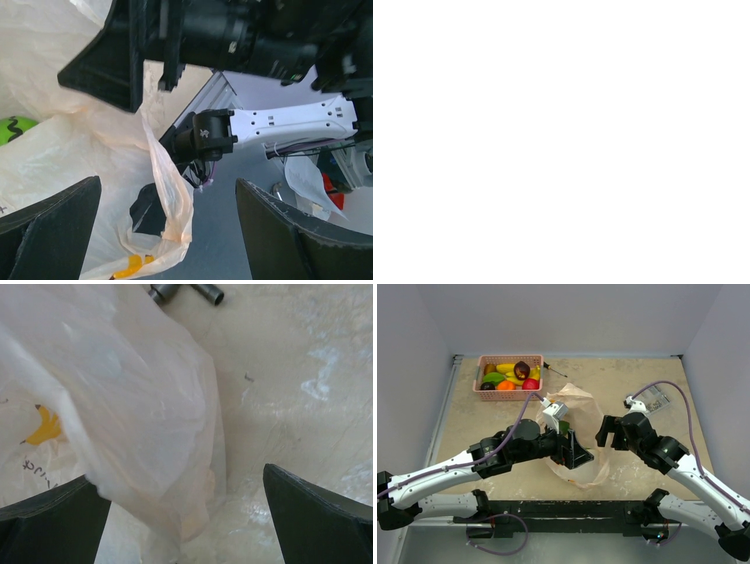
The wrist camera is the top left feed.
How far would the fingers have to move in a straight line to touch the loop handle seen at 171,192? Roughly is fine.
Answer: 10 cm.
